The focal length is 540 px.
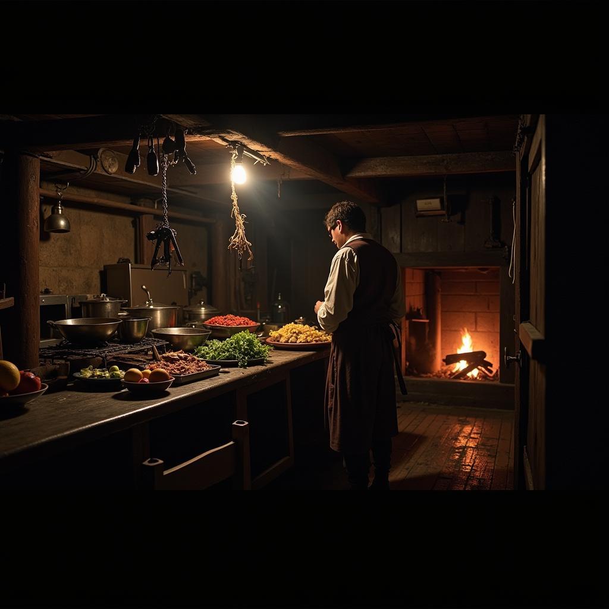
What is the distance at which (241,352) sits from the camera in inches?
172

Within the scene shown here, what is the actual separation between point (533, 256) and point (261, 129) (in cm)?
228

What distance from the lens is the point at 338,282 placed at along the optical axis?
12.5ft

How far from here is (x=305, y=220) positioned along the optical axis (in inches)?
362

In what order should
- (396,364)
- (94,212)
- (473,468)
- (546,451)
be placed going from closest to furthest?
(546,451) < (396,364) < (473,468) < (94,212)

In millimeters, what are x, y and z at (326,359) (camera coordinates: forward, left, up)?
(5539, -224, -568)

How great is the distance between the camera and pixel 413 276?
8.42 m

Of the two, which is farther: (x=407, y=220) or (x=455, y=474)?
(x=407, y=220)

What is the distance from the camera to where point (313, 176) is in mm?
6020

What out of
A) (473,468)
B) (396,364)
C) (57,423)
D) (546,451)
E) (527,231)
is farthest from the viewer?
(473,468)

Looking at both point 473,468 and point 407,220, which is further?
point 407,220

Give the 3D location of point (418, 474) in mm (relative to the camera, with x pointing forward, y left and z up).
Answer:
(4871, -1040, -1547)

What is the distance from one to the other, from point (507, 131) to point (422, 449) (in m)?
3.39

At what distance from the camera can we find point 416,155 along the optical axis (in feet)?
21.0

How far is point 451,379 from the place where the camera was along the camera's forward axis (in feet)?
26.0

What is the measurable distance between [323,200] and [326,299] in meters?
4.95

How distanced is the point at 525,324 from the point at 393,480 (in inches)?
91.2

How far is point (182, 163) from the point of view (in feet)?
23.3

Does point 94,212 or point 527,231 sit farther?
point 94,212

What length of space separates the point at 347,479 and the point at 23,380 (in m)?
2.84

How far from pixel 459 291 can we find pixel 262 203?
3.59 meters

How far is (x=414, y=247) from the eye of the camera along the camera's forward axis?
7961 mm

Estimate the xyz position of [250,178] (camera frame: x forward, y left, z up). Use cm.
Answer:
(708, 71, 166)
